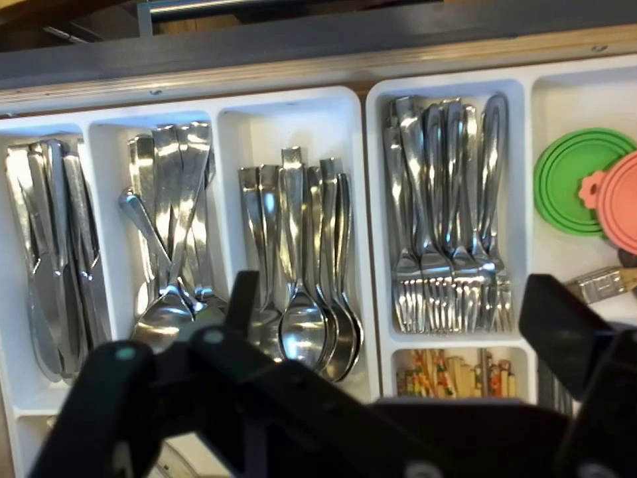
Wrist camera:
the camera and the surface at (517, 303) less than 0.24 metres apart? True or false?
False.

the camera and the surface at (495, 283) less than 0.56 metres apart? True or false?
True.

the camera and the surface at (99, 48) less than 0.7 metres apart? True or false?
True.

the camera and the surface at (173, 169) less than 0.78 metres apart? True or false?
True.

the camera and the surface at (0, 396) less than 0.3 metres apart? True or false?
False.

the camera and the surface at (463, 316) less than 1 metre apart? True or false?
True.

